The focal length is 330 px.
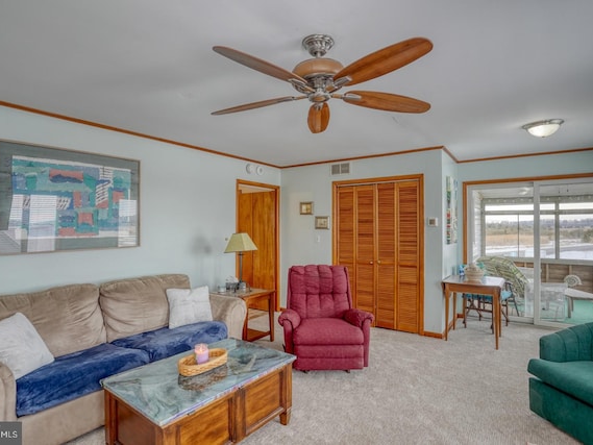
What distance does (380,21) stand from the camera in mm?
1693

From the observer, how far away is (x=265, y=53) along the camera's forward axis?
1.99 meters

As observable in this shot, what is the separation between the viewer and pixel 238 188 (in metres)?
4.91

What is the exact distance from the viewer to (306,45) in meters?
1.88

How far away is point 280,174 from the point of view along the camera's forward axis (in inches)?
223

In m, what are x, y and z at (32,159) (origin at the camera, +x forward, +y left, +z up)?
(2.78, 2.27, 0.54)

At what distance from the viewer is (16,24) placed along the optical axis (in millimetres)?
1647

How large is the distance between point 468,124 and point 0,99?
419cm

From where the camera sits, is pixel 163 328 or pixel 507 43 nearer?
pixel 507 43

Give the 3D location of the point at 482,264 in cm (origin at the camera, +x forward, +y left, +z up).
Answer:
(514, -279, -63)

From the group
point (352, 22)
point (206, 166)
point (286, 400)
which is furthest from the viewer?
point (206, 166)

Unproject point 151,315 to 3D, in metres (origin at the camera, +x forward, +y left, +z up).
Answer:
(3.17, 1.40, -0.90)

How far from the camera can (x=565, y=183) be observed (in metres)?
4.73

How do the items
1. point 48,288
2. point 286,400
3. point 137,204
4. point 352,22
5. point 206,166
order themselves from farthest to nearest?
point 206,166
point 137,204
point 48,288
point 286,400
point 352,22

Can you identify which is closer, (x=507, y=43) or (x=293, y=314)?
(x=507, y=43)

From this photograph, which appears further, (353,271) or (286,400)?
(353,271)

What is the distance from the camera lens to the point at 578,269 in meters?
4.77

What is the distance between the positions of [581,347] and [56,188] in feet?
14.8

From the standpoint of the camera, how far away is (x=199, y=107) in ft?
9.28

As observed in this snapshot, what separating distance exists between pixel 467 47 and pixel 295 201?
3.74 meters

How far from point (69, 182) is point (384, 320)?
162 inches

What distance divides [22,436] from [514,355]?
4.40 m

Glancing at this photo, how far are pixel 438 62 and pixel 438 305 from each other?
3.16 meters
